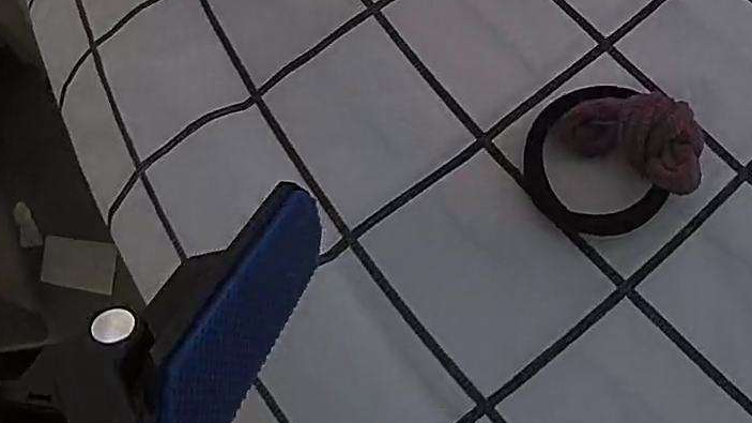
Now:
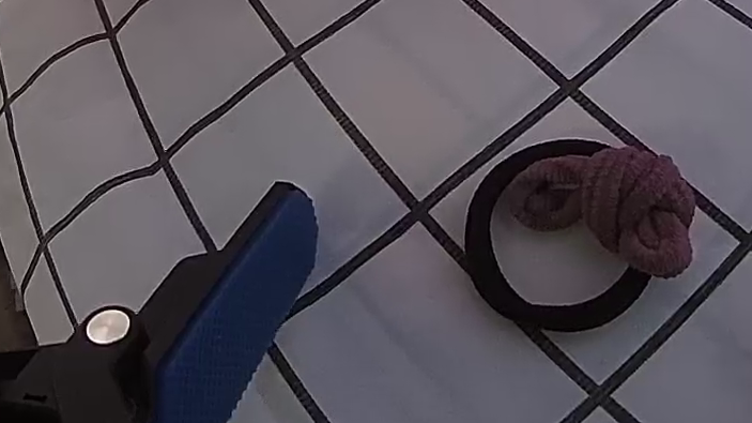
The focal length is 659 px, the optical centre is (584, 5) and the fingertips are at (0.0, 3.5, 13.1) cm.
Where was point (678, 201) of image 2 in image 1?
[691, 136]
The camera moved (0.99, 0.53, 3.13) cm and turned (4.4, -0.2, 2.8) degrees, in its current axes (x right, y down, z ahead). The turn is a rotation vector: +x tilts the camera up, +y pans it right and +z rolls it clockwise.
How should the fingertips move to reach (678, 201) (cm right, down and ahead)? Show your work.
In image 1: (691, 136)
Lens distortion: small
Without the rotation = (691, 136) rotated by (-4.4, 0.2, -2.8) degrees = (703, 184)
Disparity in x = 703 − 678 = 25 px
Pixels from centre = 703 − 584 = 119 px
Depth = (focal length × move right − pixels from centre × move ahead) / disparity = (659 × 0.99 − 119 × 3.13) / 25 = (652.41 − 372.47) / 25 = 279.94 / 25 = 11.2 cm
Right of the camera ≈ 1.7 cm
Down from the camera ≈ 3.5 cm
From the fingertips = (right, down, depth) − fingertips = (1.7, 3.5, 11.2) − (0.0, 3.5, 13.1) = (1.7, 0.0, -1.9) cm
Between the fingers? yes
